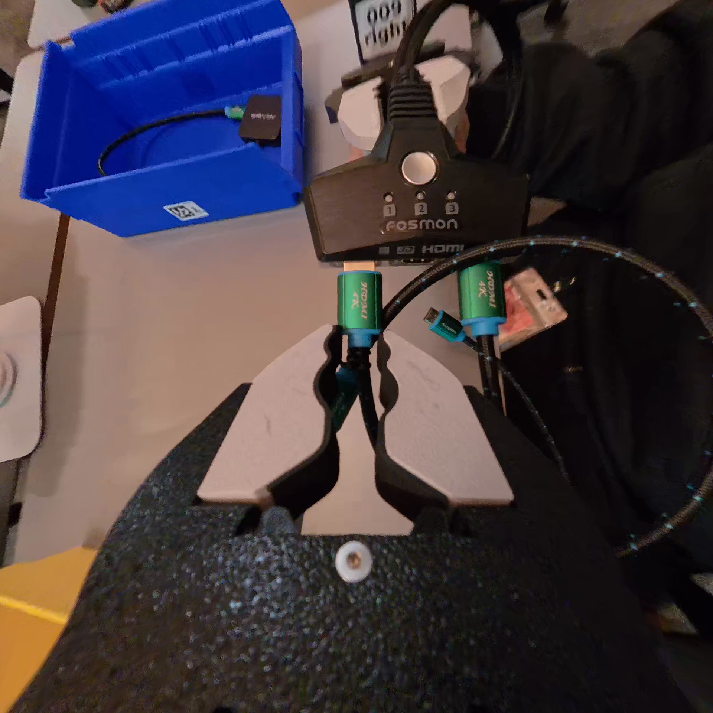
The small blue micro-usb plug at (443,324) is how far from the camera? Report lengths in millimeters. approx. 140 mm
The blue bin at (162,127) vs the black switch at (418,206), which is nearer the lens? the black switch
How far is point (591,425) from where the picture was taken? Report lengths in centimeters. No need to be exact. approx. 30 cm
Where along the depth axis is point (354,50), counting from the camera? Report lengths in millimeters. approx. 391 mm
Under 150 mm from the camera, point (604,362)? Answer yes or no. no
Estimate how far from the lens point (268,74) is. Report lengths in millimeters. approx. 391 mm
